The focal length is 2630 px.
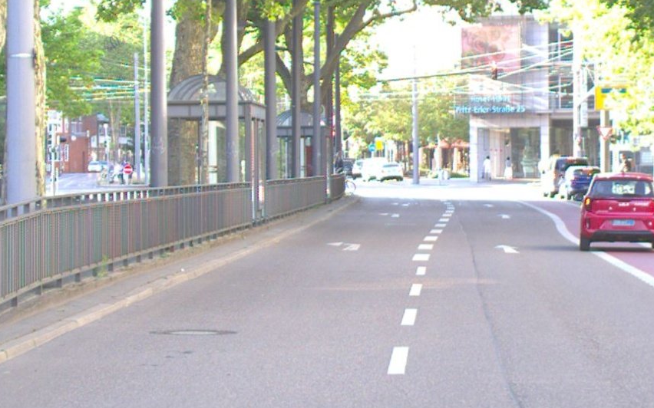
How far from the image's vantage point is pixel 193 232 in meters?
38.5

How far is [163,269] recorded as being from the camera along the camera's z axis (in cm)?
3308

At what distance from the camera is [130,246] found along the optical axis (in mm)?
31315

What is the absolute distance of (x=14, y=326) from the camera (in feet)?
74.0

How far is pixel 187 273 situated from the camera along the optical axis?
110 feet

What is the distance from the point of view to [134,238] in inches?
1249

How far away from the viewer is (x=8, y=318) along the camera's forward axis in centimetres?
2302

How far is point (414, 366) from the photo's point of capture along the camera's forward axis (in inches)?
765

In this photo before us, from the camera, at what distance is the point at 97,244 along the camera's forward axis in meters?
28.5
